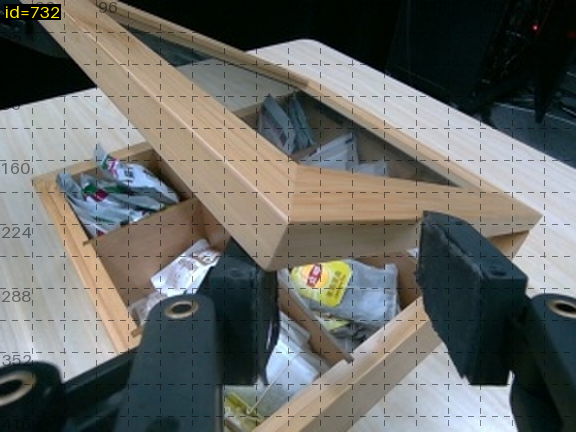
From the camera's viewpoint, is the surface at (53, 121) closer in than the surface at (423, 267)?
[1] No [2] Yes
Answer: 1
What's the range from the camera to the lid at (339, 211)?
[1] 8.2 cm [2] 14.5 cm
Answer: 1
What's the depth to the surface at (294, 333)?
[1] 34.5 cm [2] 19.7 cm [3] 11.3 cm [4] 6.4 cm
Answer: 2
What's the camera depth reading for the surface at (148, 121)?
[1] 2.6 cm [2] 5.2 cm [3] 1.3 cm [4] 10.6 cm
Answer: 4
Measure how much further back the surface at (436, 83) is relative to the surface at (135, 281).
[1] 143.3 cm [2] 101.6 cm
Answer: 1
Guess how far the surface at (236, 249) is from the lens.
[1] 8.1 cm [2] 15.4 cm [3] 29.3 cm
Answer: 1
